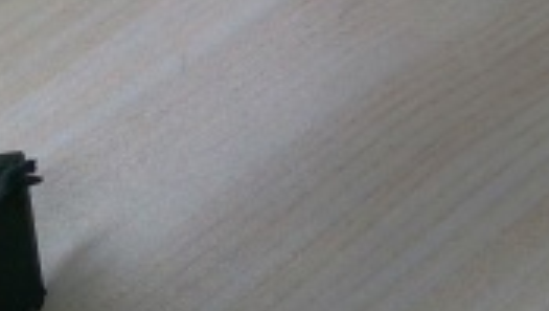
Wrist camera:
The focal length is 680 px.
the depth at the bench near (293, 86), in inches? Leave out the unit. 4.5
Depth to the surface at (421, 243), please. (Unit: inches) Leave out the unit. 4.0
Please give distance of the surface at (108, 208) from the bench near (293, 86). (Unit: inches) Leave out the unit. 1.4
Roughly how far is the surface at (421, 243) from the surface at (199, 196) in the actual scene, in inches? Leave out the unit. 1.4
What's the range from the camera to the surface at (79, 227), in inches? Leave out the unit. 4.2
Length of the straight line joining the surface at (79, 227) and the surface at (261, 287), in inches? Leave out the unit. 1.2
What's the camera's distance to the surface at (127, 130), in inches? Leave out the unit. 4.4
